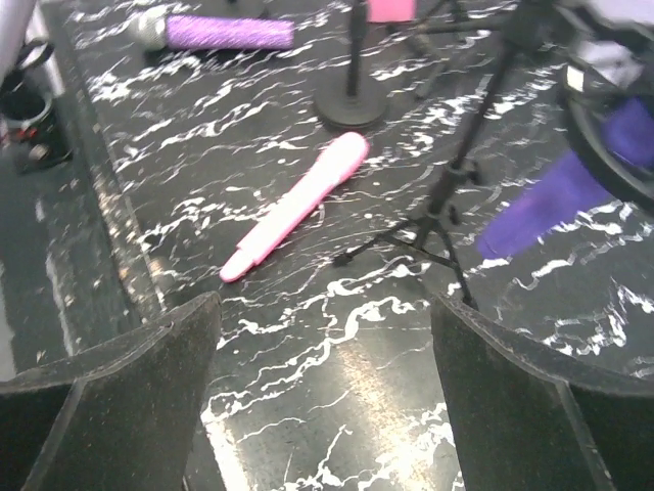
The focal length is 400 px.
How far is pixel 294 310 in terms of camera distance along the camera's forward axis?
0.435m

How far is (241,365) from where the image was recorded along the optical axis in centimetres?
40.9

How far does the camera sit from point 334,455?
0.374m

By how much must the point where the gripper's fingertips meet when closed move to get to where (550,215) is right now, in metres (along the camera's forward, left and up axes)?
(0.098, -0.140, 0.041)

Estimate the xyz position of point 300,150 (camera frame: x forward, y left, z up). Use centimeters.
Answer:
(53.2, 3.5, 13.1)

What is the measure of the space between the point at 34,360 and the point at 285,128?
15.64 inches

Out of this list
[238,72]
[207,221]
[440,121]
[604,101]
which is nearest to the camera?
[604,101]

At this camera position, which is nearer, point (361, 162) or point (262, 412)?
point (262, 412)

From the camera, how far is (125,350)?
3.56 inches

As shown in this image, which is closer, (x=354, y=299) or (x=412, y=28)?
(x=354, y=299)

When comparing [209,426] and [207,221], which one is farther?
[207,221]

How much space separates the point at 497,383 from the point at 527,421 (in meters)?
0.014

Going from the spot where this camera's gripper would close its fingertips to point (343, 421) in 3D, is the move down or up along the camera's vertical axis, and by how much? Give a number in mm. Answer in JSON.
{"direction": "down", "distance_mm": 147}

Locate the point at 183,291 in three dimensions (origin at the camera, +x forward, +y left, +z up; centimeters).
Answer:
(44.4, 16.0, -4.6)

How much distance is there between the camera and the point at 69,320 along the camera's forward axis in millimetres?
427

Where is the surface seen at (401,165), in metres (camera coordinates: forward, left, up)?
(0.524, -0.096, 0.110)

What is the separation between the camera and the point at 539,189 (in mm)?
244

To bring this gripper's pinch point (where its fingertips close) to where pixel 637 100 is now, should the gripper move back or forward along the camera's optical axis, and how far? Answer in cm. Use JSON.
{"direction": "forward", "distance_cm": 2.1}

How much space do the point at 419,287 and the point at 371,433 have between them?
161 mm

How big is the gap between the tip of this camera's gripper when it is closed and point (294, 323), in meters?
0.288

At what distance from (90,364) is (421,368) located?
37.3cm

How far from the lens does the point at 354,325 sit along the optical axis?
0.429 metres

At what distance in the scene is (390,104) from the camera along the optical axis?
57.2 cm

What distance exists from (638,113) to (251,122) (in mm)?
465

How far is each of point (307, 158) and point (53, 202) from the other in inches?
12.66

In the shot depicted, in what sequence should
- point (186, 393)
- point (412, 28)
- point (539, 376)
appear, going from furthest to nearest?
1. point (412, 28)
2. point (186, 393)
3. point (539, 376)

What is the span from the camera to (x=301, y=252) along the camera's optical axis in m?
0.466
